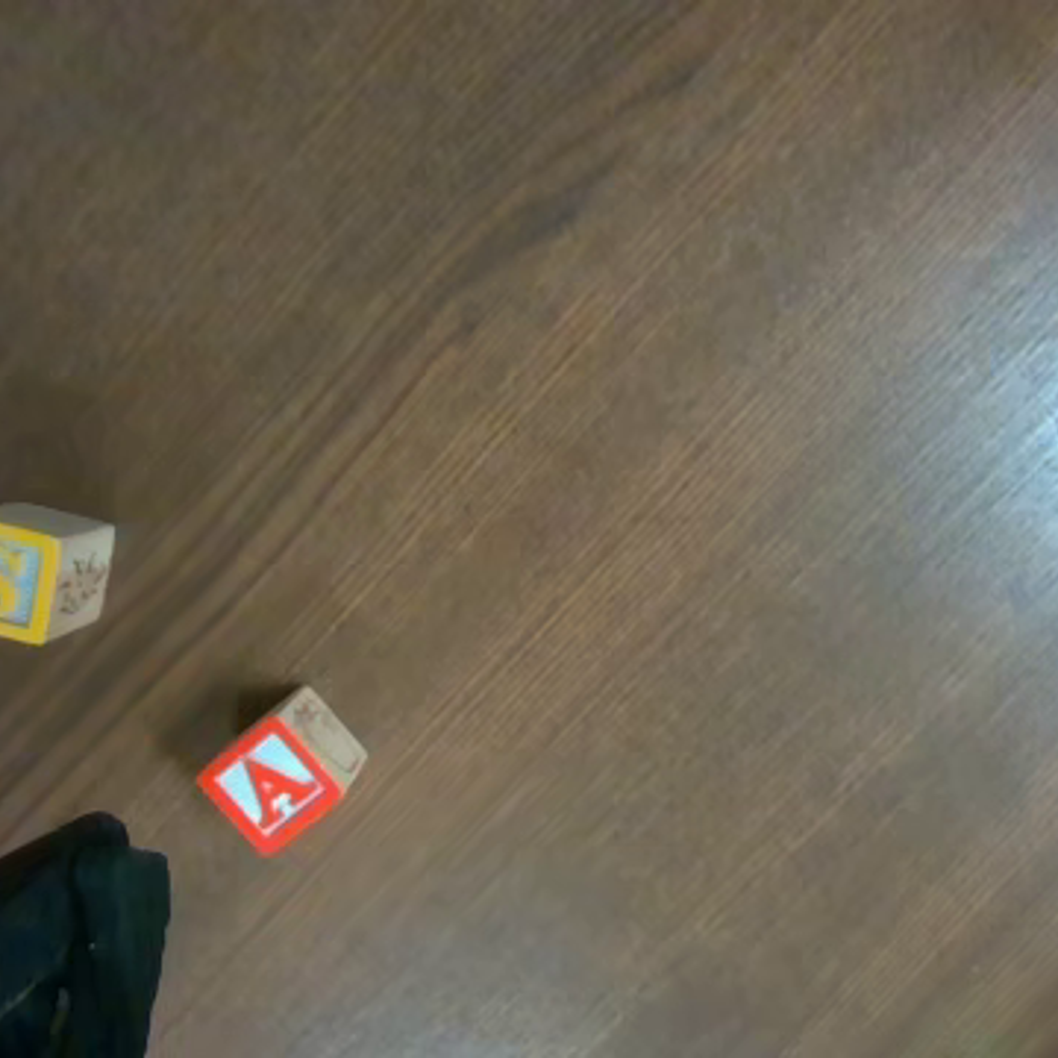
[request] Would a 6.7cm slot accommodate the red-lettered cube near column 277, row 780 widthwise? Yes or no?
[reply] Yes
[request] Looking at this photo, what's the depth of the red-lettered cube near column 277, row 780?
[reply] 0.262m
